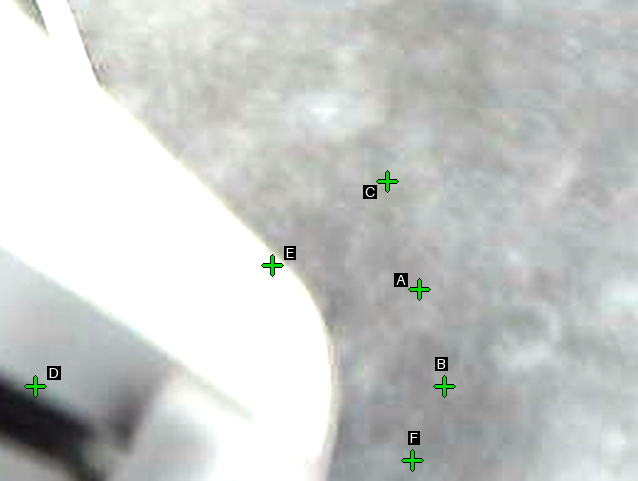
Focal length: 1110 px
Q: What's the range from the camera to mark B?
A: Depth: 0.222 m.
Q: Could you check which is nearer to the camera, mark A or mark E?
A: Mark E is in front.
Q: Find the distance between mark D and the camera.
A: 0.132 m from the camera.
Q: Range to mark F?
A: 0.217 m or so.
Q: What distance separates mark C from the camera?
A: Somewhere near 0.249 m.
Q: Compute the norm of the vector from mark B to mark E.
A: I get 0.048 m.
